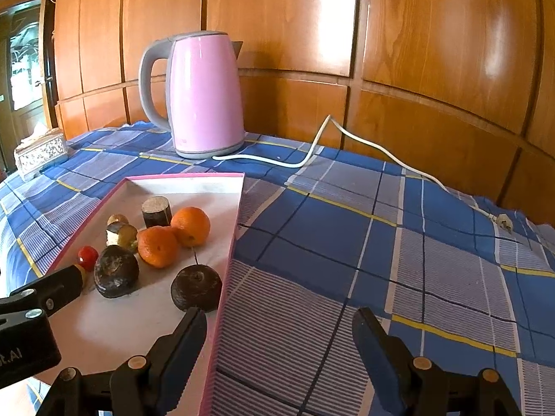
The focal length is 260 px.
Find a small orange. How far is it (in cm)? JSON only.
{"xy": [190, 223], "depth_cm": 23.6}
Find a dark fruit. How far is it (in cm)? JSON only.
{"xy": [197, 285], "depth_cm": 18.9}
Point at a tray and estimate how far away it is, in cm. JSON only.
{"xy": [96, 331], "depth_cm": 16.9}
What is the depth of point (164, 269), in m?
0.229
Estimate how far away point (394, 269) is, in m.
0.259
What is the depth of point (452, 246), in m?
0.297
